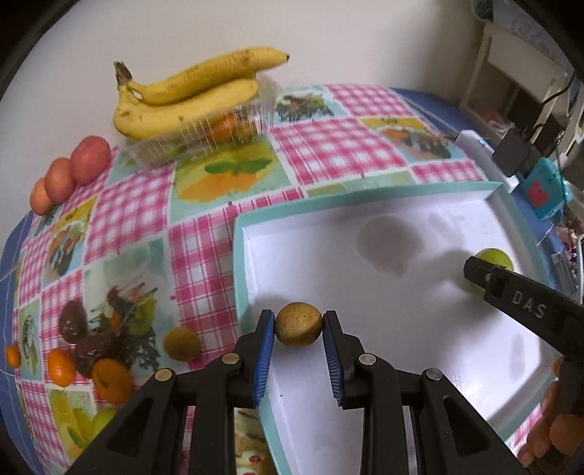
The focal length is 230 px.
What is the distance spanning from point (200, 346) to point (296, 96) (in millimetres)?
353

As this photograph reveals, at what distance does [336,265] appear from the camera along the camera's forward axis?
15.9cm

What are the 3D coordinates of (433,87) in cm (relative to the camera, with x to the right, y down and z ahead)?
(31.9, -39.4, 33.3)

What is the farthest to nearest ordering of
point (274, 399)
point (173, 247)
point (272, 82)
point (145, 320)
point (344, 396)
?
1. point (272, 82)
2. point (173, 247)
3. point (145, 320)
4. point (274, 399)
5. point (344, 396)

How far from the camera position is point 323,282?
0.15 m

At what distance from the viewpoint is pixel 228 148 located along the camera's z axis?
224 mm

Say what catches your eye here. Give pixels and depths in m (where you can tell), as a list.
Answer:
- green fruit (495, 259)
- clear plastic box (204, 139)
- checked tablecloth (329, 146): 0.216 m
- white tray (365, 205): 0.164 m
- small round fruit (298, 323): 0.110 m

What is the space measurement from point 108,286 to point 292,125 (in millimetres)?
274

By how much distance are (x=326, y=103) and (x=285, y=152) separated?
149 mm

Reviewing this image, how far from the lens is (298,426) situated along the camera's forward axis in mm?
113

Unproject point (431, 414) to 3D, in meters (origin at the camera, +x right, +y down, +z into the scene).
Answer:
(0.040, 0.047, 0.045)

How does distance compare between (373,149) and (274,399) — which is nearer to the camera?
(274,399)

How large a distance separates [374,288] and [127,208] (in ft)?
0.83

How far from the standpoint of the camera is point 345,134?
0.23 meters

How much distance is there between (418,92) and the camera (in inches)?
13.35

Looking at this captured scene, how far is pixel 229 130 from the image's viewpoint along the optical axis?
0.677ft

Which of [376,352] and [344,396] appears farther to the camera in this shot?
[376,352]

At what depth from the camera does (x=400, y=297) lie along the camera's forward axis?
148 millimetres
